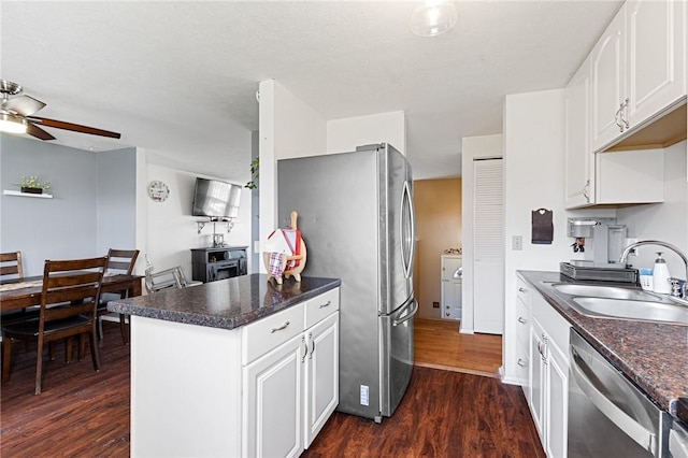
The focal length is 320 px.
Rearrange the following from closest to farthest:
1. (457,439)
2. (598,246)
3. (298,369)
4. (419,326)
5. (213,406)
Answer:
(213,406) → (298,369) → (457,439) → (598,246) → (419,326)

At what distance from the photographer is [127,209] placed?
166 inches

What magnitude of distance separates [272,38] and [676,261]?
7.80ft

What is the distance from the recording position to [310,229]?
2057mm

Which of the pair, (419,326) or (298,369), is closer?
(298,369)

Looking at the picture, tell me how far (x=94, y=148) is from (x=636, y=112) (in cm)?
537

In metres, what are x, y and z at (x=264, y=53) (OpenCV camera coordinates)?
(-0.48, -1.06, 1.92)

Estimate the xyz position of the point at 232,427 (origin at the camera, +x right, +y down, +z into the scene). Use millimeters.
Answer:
(-414, 738, 1181)

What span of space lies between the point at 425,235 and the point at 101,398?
18.3 feet

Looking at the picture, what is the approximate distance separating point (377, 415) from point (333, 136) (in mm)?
2368

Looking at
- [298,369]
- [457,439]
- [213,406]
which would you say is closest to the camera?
[213,406]

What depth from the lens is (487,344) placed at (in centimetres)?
335

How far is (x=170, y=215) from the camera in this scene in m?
5.13

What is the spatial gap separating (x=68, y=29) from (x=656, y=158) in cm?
321

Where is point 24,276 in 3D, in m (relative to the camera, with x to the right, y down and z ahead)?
(-3.56, 0.53, 3.54)

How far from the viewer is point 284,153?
2357 mm

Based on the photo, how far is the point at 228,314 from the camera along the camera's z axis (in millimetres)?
1197

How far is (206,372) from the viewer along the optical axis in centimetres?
122

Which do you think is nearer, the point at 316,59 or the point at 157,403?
the point at 157,403

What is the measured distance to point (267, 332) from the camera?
131 cm

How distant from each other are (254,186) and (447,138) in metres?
2.32

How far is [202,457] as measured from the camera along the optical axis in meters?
1.24

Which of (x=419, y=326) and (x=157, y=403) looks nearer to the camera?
(x=157, y=403)
